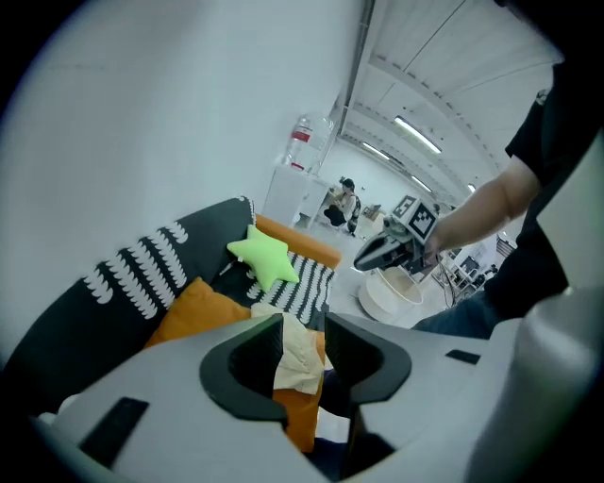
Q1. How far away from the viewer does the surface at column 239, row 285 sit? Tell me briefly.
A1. Along the camera's viewing axis, the surface at column 239, row 285 is 59.4 cm out.

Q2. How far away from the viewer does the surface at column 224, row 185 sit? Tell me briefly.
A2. Along the camera's viewing axis, the surface at column 224, row 185 is 54.8 cm out.

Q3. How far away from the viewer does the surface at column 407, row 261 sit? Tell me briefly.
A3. Along the camera's viewing axis, the surface at column 407, row 261 is 27.8 cm out.

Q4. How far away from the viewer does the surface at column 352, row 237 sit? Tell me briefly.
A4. Along the camera's viewing axis, the surface at column 352, row 237 is 309.1 cm out.

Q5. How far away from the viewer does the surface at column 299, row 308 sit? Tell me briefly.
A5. Along the camera's viewing axis, the surface at column 299, row 308 is 62.5 cm out.

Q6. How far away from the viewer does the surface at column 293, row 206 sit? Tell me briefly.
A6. Along the camera's viewing axis, the surface at column 293, row 206 is 115.0 cm out.

